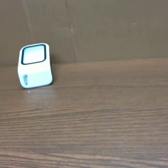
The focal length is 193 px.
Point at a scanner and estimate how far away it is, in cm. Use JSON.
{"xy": [35, 66], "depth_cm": 53.9}
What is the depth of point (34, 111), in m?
0.452
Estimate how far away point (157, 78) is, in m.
0.505
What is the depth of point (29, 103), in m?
0.485
